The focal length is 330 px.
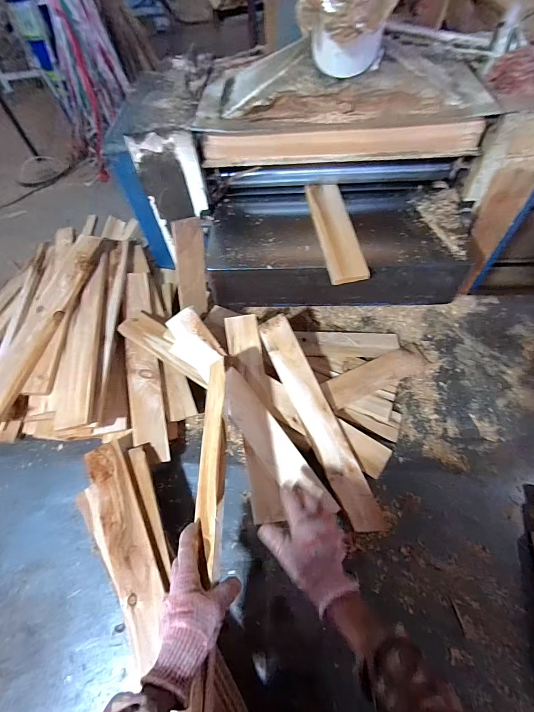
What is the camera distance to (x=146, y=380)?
0.738 metres

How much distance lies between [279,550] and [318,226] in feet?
1.970

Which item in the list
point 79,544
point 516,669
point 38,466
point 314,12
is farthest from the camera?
point 38,466

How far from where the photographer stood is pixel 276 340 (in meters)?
0.717

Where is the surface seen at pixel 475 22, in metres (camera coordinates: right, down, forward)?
(0.614, -0.983, 0.972)

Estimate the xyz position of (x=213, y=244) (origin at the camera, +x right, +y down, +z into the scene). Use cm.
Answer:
(-11.4, -23.7, 70.2)

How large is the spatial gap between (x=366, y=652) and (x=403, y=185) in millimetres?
847

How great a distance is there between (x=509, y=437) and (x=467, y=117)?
0.623 metres

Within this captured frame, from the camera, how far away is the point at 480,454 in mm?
685

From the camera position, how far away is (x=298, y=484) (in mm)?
590

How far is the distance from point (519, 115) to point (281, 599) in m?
0.927

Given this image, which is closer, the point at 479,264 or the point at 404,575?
the point at 404,575

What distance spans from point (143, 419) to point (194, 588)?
36.5 cm

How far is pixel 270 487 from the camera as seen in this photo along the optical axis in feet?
2.102

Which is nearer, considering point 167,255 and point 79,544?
point 79,544

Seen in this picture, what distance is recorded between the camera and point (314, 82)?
22.60 inches

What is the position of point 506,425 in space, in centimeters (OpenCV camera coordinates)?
(52.1, 15.1, 71.6)

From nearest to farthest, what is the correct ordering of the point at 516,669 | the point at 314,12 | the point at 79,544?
the point at 314,12, the point at 516,669, the point at 79,544

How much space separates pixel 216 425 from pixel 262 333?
250mm

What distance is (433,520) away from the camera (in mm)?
634

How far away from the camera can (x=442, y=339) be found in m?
0.841

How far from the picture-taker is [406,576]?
595 mm

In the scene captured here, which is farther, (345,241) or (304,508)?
(345,241)
